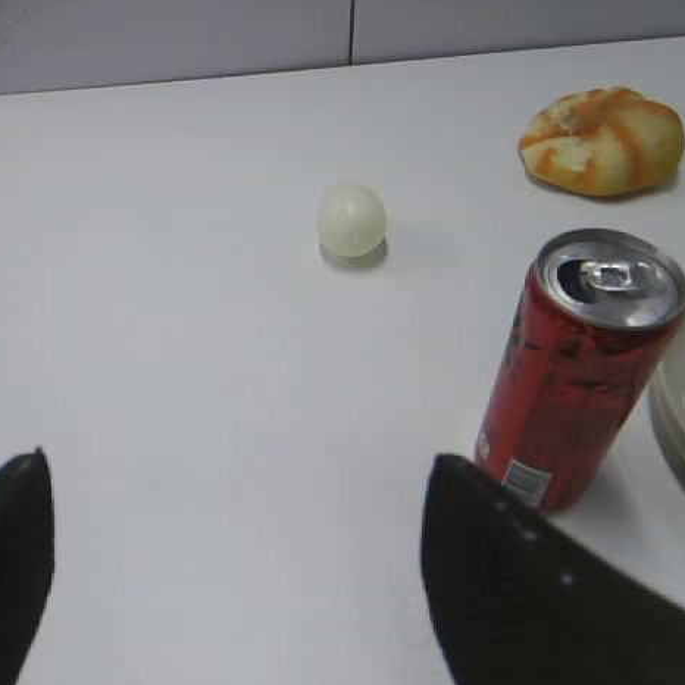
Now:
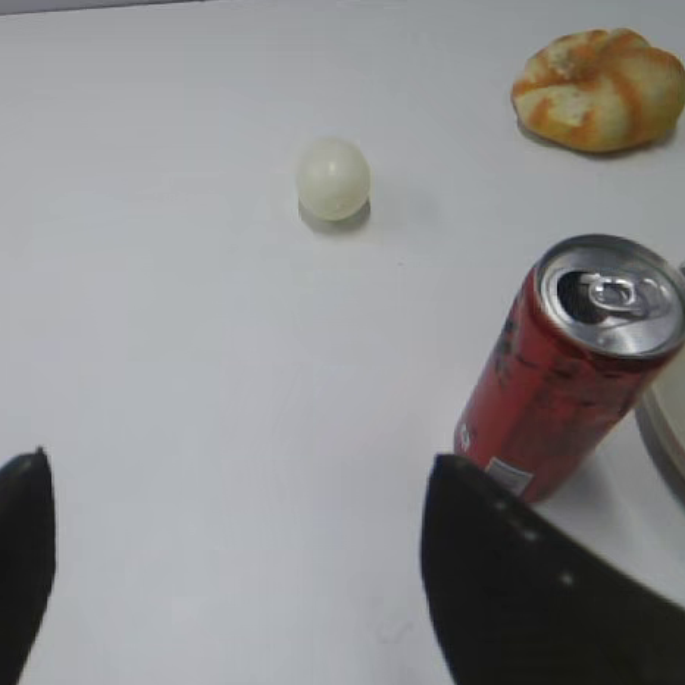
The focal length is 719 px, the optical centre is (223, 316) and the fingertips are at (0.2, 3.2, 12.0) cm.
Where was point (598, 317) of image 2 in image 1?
[598, 297]
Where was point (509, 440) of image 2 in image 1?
[524, 436]
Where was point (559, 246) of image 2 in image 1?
[557, 239]
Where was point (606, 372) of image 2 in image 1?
[608, 347]
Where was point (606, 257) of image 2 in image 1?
[602, 249]
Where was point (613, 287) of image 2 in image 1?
[610, 271]
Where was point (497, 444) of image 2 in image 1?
[514, 444]
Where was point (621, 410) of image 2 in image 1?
[629, 393]
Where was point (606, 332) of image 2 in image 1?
[605, 310]
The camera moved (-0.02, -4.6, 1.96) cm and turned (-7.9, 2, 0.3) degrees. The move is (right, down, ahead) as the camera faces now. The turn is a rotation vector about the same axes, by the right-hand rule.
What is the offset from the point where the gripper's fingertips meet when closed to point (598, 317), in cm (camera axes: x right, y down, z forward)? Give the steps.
Same point in image 1: (598, 297)
Lens distortion: small
Corrected for the turn = (598, 297) rotated by (7.9, -2, -0.3) degrees = (571, 196)
Parallax in y = 196 - 317 = -121 px
Pixels from centre = 196 - 316 = -120 px
Depth = (focal length * move down - pixels from centre * move ahead) / parallax = (719 * (-4.6) - (-120) * 1.96) / (-121) = (-3307.4 - (-235.2)) / (-121) = -3072.2 / (-121) = 25.4 cm
Right of the camera = (x - centre x) * depth / focal length = (598 - 223) * 25.4 / 719 = 13.2 cm
Down from the camera = (y - centre y) * depth / focal length = (317 - 316) * 25.4 / 719 = 0.0 cm
From the fingertips = (right, down, depth) - fingertips = (13.2, 0.0, 25.4) - (0.2, 3.2, 12.0) = (13.0, -3.2, 13.4) cm
Between the fingers? no
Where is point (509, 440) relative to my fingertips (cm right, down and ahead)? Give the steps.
Same point in image 1: (524, 436)
Lens distortion: small
Corrected for the turn = (524, 436) rotated by (7.9, -2, -0.3) degrees = (492, 333)
Parallax in y = 333 - 440 = -107 px
Pixels from centre = 333 - 316 = 17 px
Depth = (focal length * move down - pixels from centre * move ahead) / parallax = (719 * (-4.6) - 17 * 1.96) / (-107) = (-3307.4 - 33.32) / (-107) = -3340.72 / (-107) = 31.2 cm
Right of the camera = (x - centre x) * depth / focal length = (509 - 223) * 31.2 / 719 = 12.4 cm
Down from the camera = (y - centre y) * depth / focal length = (440 - 316) * 31.2 / 719 = 5.4 cm
From the fingertips = (right, down, depth) - fingertips = (12.4, 5.4, 31.2) - (0.2, 3.2, 12.0) = (12.2, 2.2, 19.2) cm
Between the fingers? no
